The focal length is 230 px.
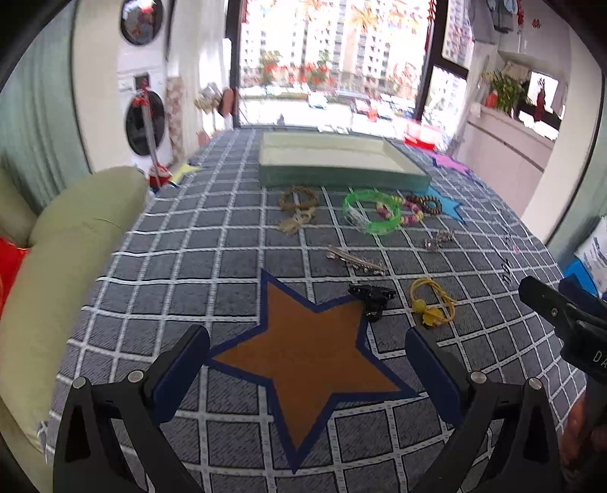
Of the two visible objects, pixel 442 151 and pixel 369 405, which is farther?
pixel 442 151

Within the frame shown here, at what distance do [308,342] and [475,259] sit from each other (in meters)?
0.248

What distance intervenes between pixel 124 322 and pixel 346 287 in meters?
0.207

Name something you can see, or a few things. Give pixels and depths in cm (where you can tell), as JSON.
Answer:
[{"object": "woven tan bracelet", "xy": [298, 201]}, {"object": "brown bead bracelet", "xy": [427, 203]}, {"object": "silver hair clip", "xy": [357, 260], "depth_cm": 22.4}, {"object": "yellow hair tie", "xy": [433, 303]}, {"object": "green bangle", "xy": [372, 212]}, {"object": "shallow green tray", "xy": [342, 178], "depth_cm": 33.1}]

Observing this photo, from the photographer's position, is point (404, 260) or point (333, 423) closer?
point (333, 423)

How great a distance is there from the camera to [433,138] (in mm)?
1653

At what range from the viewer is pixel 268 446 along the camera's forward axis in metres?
0.111

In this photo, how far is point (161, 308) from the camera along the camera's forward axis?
0.568 ft

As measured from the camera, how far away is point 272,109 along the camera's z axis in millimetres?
1853

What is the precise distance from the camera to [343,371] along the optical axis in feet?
0.502

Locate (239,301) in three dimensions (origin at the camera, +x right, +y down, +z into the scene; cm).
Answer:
(-5.5, 3.5, 18.8)

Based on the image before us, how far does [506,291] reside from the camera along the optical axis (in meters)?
0.218

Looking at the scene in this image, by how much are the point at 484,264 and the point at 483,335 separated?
0.120 metres

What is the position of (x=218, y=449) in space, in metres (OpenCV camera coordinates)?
(-0.056, 0.121, 0.104)

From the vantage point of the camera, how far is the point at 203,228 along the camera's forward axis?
0.819 ft

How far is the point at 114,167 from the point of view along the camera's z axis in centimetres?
48.3

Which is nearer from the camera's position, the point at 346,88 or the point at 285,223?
the point at 285,223

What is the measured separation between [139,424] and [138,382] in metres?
0.020
